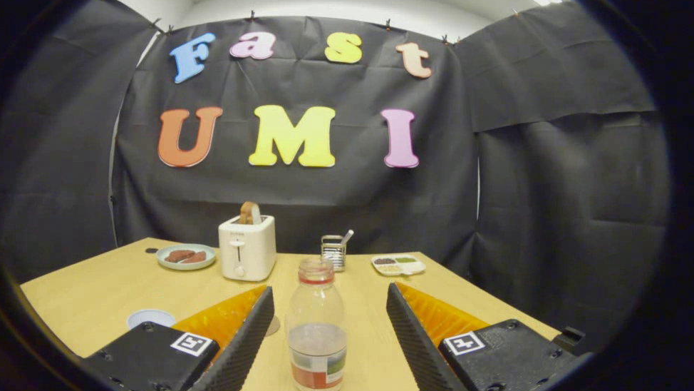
Could you estimate how far the point at (385, 133) is from the camera in centimetres? Just the number.

94.5

If you stretched a string from the point at (246, 65) straight to the point at (385, 133), how long would it be in centimetres? Just the number.

73.8

How far off is the point at (311, 344) from whoever took this picture in centimetres? Just the number.

16.4

What's the distance to the point at (177, 215) from the camera position in centimetres? Just the number.

76.9

Estimate the distance between the camera and the point at (259, 36). [centimetres] Just the number.

86.7

What distance is the point at (426, 153) from the camera at in centimetres? Just the number.

99.0

please estimate depth for the point at (246, 65)
[centimetres] Just the number.

85.1

